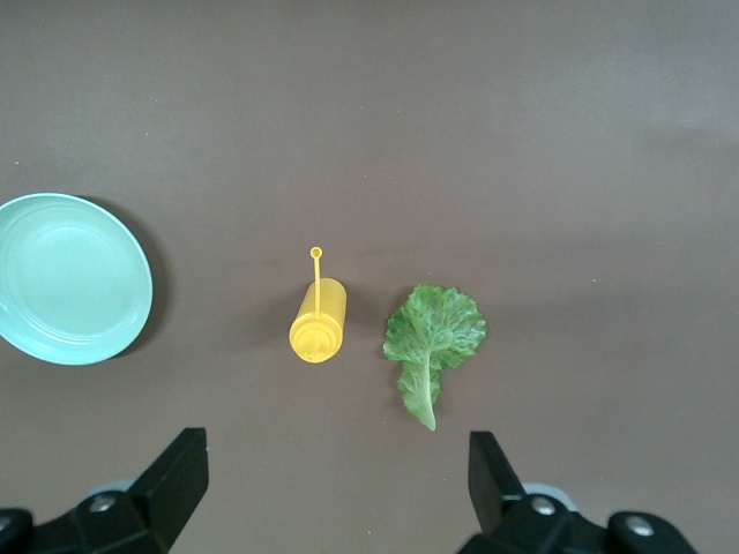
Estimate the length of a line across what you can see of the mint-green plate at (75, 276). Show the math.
True size ≈ 19.5 cm
Edges: (76, 197), (76, 364)
Size in pixels = 364 − 197 = 167 px
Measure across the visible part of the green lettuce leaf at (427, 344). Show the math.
True size ≈ 13.8 cm
Edges: (402, 391), (457, 291)
Size in pixels = √((457 − 402)² + (391 − 291)²) = 114 px
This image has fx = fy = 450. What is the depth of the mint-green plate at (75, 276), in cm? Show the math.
Distance = focal length × true size ÷ size in pixels = 450 × 19.5 ÷ 167 = 52.5 cm
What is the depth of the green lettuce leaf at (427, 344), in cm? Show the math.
Distance = focal length × true size ÷ size in pixels = 450 × 13.8 ÷ 114 = 54.5 cm
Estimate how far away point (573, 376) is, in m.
0.568
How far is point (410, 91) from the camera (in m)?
0.485
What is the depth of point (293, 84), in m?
0.481
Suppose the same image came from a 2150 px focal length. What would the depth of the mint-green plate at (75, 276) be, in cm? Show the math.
Distance = focal length × true size ÷ size in pixels = 2150 × 19.5 ÷ 167 = 251.0 cm
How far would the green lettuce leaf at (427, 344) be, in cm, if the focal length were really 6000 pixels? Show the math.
Distance = focal length × true size ÷ size in pixels = 6000 × 13.8 ÷ 114 = 726.3 cm
